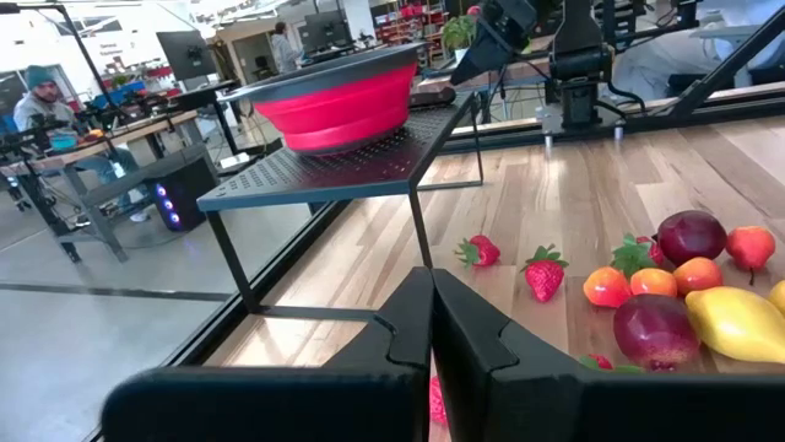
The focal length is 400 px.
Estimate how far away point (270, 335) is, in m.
0.399
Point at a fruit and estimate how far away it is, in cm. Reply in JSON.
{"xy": [737, 319], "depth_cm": 24.8}
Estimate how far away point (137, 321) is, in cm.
215.2
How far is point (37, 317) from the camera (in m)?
2.495
